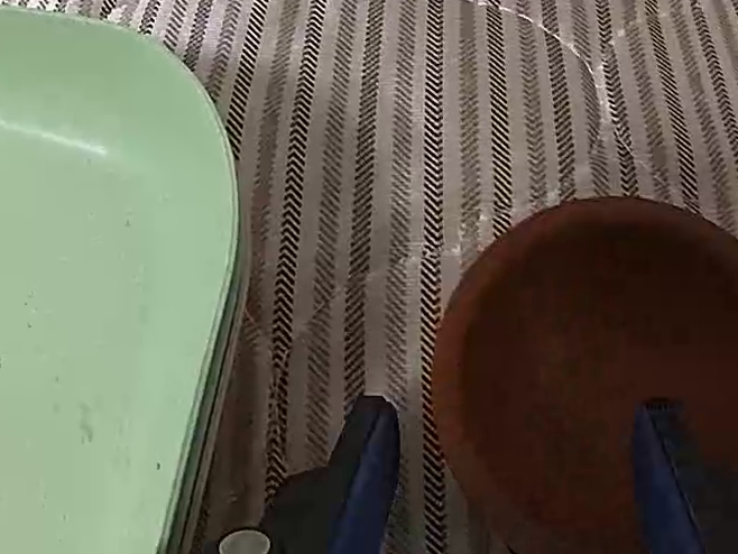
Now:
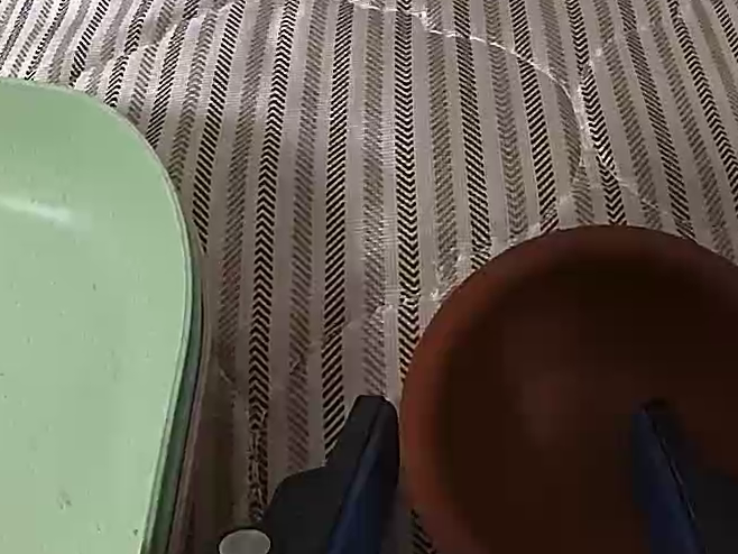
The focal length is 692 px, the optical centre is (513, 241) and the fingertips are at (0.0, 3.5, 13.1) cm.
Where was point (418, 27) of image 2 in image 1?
out of view
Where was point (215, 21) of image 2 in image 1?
out of view
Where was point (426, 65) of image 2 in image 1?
[457, 30]
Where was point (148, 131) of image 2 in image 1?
[193, 72]
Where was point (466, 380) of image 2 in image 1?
[485, 334]
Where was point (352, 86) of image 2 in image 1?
[385, 44]
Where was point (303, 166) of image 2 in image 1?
[334, 117]
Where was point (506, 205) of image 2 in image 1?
[527, 171]
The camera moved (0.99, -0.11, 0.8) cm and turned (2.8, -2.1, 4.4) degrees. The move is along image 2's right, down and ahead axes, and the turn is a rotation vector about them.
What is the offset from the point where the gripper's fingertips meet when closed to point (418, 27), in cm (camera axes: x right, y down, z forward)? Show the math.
Same point in image 1: out of view, so can't triangulate
Depth by eye ≈ 18.0 cm
Right of the camera ≈ -2.6 cm
Down from the camera ≈ -5.8 cm
Offset = (right, down, depth) − fingertips = (-2.6, -5.8, 18.0) − (0.0, 3.5, 13.1) = (-2.6, -9.3, 4.9) cm
Would the fingertips close on that exact spot? no
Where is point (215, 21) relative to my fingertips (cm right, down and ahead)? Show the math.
Same point in image 1: out of view, so can't triangulate
Depth by eye ≈ 17.5 cm
Right of the camera ≈ -8.4 cm
Down from the camera ≈ -6.2 cm
Offset = (right, down, depth) − fingertips = (-8.4, -6.2, 17.5) − (0.0, 3.5, 13.1) = (-8.4, -9.7, 4.4) cm
Would the fingertips close on that exact spot? no
